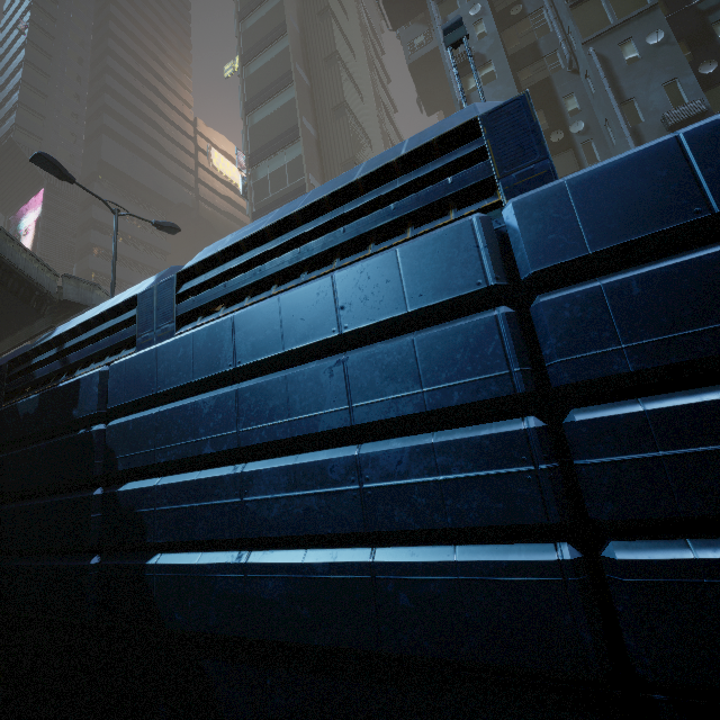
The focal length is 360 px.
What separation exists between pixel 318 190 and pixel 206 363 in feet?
9.87

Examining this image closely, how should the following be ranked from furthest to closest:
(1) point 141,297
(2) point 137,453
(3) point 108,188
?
(3) point 108,188 > (1) point 141,297 > (2) point 137,453

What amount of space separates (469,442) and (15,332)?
68.2 feet

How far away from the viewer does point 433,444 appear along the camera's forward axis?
3.08 meters

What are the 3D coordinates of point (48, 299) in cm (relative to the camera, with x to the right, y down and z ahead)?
(-1249, -242, 1445)

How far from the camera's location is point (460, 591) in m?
2.79

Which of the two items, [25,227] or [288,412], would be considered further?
[25,227]

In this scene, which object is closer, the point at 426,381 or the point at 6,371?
the point at 426,381

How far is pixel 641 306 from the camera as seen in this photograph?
8.41ft

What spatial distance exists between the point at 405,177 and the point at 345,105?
112 ft

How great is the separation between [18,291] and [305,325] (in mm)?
16419

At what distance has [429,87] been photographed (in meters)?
33.5

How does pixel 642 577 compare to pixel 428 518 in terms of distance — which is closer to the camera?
pixel 642 577

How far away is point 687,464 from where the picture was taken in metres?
2.31

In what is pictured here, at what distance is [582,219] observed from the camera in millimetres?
2842

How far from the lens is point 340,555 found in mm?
3352

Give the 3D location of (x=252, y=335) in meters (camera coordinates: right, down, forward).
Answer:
(-1.29, -0.29, 4.31)

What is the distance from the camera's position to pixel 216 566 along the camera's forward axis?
13.0 feet

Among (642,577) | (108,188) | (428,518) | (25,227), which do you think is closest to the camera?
(642,577)

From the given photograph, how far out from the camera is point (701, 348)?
2373mm

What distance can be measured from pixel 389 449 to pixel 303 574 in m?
1.50

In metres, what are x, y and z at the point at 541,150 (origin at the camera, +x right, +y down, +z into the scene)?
(1.77, -2.05, 3.52)

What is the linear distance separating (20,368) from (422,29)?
39.2 metres
